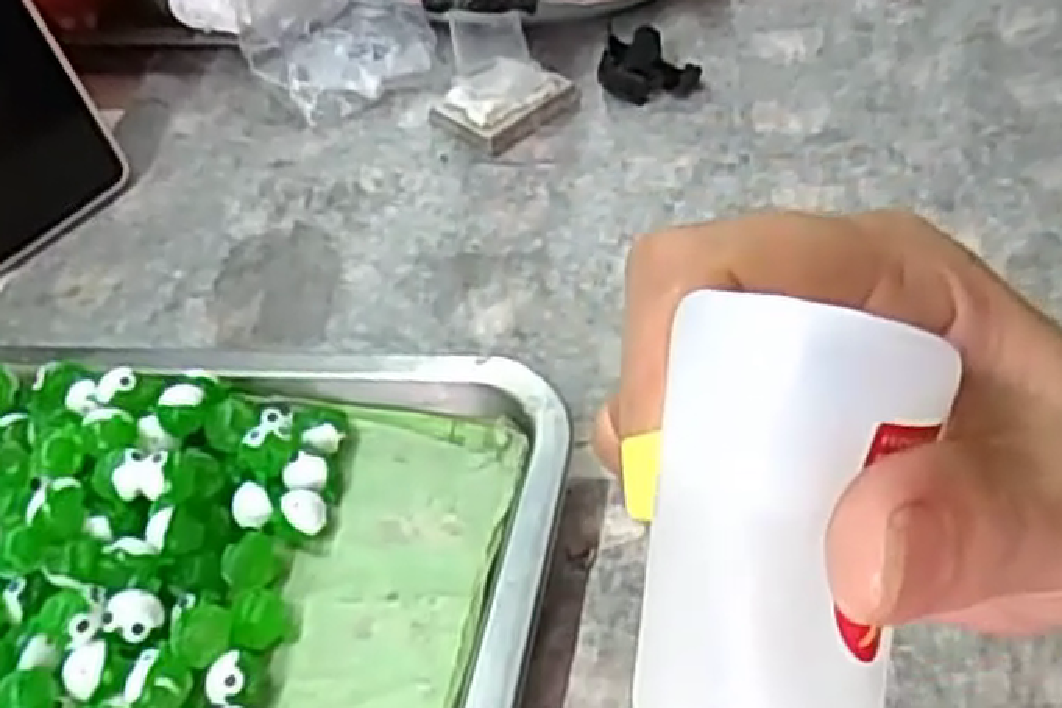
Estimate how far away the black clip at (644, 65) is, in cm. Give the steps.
Endpoints: (597, 70), (702, 70)
Real size: about 4.5 cm
Apparent size = 702 - 597 = 105 px
Focal length: about 1200 px
Depth = focal length * real size / apparent size = 1200 * 4.5 / 105 = 51.4 cm
